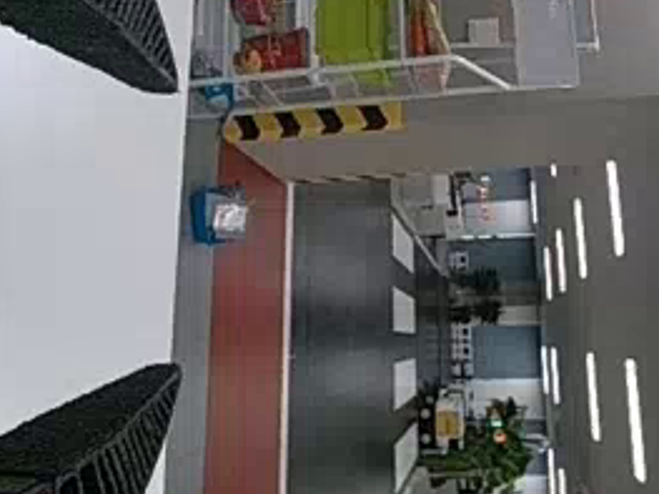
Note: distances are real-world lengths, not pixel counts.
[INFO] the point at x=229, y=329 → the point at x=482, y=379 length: 32.7 ft
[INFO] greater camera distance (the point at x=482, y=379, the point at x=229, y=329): The point at x=482, y=379
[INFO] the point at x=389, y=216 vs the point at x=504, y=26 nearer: The point at x=504, y=26
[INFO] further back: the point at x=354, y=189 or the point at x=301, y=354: The point at x=354, y=189
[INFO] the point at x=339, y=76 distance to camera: 5.5 ft
